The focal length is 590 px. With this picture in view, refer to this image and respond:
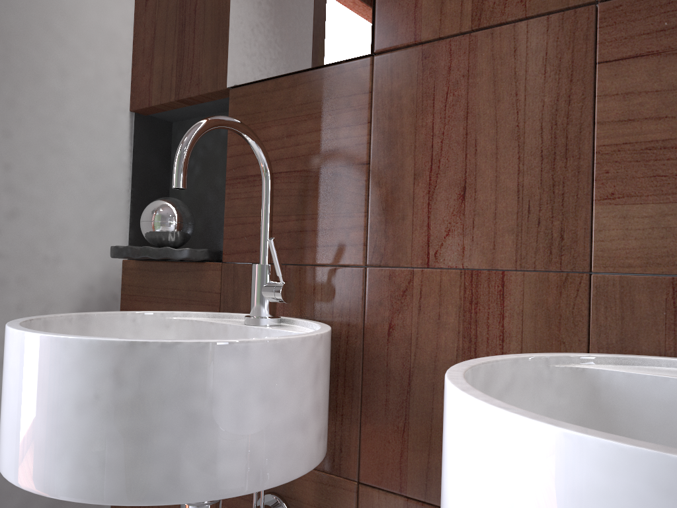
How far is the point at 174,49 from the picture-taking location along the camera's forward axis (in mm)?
1176

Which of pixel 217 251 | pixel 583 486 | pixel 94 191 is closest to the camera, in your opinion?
pixel 583 486

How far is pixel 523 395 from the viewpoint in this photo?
1.90 ft

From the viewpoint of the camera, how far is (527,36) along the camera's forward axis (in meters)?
0.74

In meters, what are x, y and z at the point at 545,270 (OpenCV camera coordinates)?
(0.25, 0.02, 0.71)

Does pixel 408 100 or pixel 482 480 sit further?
pixel 408 100

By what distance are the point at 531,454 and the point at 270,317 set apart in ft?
2.05

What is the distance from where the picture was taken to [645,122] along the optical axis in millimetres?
652

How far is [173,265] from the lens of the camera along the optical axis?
114cm

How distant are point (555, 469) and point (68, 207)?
3.56 feet

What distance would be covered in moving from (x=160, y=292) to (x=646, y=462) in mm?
1025

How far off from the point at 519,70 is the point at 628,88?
133 mm

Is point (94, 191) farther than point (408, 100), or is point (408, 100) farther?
point (94, 191)

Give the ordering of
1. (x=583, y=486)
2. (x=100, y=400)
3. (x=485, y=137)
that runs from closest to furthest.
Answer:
(x=583, y=486)
(x=100, y=400)
(x=485, y=137)

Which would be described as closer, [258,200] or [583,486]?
[583,486]

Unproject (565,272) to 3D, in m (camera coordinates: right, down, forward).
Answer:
(0.27, 0.02, 0.71)

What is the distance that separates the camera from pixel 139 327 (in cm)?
96

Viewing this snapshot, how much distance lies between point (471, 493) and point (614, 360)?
0.32 m

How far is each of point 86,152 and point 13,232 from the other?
8.6 inches

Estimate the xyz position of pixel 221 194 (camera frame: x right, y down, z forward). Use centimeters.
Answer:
(-25, -13, 124)

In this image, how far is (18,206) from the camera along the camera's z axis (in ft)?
3.54

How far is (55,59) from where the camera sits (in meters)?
1.13

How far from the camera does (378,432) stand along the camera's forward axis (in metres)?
0.84
